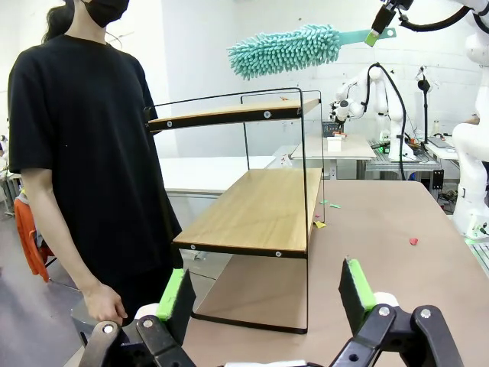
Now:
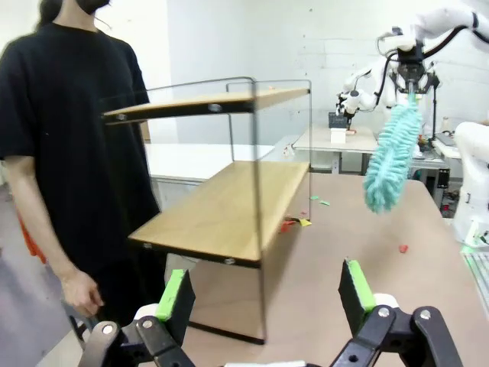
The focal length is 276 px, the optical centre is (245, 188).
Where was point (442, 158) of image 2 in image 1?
[436, 160]
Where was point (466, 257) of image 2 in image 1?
[470, 248]
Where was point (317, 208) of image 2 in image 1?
[329, 211]
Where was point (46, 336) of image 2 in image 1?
[53, 354]
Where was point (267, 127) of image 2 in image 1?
[261, 139]
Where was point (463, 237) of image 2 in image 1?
[464, 230]
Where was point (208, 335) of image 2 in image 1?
[249, 331]
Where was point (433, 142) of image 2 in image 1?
[426, 145]
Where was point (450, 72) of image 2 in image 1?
[439, 76]
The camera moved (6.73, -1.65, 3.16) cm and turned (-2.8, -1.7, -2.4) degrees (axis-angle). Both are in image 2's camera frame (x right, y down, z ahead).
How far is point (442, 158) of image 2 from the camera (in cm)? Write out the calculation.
In image 1: (436, 160)
Lens distortion: too large to triangulate
Depth ≈ 168.3 cm
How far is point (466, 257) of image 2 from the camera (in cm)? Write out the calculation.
In image 1: (470, 248)
Lens distortion: too large to triangulate
Depth ≈ 65.3 cm
